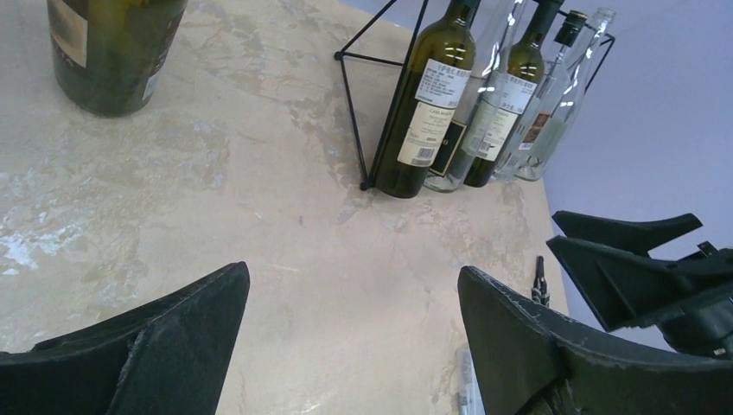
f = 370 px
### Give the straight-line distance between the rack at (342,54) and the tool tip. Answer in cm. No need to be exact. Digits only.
45

